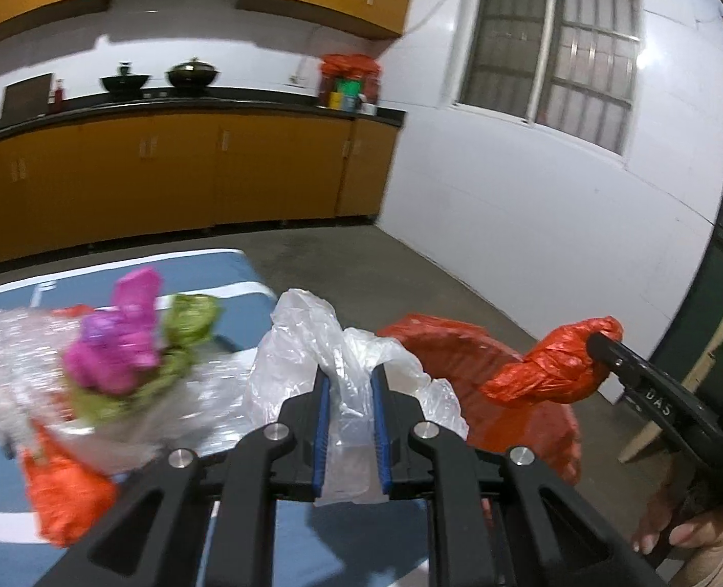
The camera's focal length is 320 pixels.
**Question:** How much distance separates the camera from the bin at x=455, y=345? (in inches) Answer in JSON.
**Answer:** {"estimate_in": 17.0}

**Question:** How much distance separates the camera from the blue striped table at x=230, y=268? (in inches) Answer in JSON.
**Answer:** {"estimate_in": 17.7}

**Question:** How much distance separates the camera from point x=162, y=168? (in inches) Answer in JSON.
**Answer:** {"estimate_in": 49.0}

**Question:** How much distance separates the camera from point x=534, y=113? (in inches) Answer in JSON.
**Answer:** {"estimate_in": 49.7}

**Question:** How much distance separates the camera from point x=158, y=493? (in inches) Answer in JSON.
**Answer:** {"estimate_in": 2.0}

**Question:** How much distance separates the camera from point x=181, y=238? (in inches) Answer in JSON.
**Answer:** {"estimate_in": 60.1}

